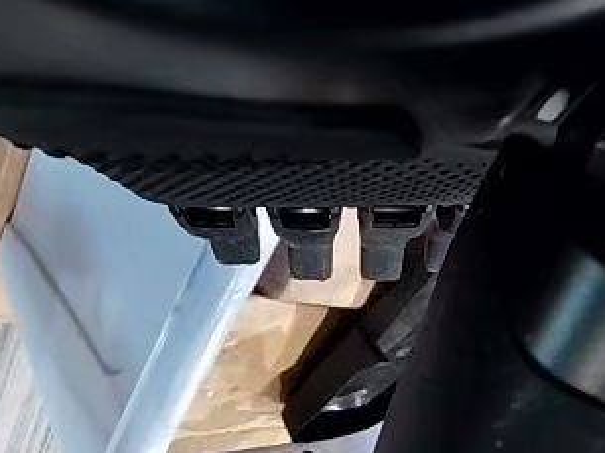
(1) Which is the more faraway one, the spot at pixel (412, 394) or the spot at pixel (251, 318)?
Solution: the spot at pixel (251, 318)
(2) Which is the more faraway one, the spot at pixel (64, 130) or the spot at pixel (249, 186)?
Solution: the spot at pixel (249, 186)
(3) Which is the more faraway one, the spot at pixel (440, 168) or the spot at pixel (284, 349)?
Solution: the spot at pixel (284, 349)
